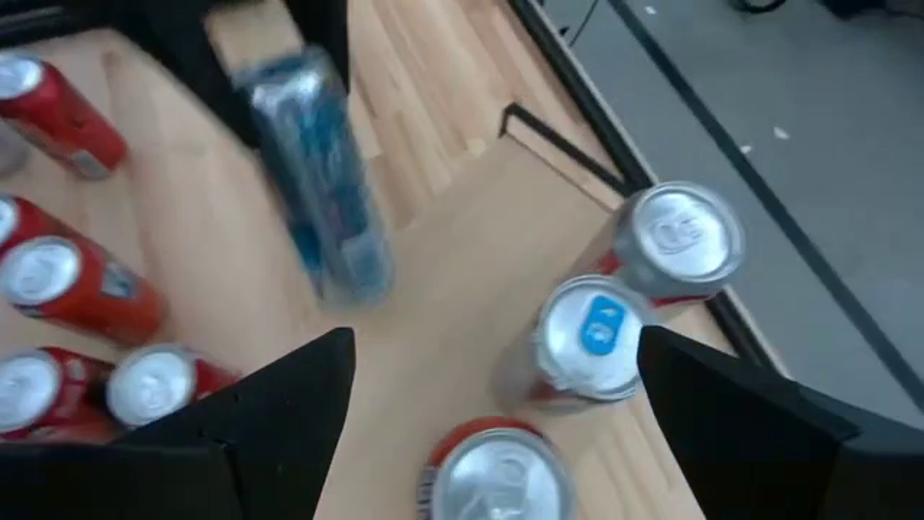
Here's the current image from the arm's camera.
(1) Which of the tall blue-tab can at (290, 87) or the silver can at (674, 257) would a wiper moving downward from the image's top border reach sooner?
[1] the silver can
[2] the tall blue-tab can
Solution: [2]
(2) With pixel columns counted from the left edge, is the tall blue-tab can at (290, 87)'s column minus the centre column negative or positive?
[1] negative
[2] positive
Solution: [1]
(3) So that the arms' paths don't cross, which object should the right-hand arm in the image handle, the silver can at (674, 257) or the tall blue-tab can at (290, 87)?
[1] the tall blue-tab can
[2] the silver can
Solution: [2]
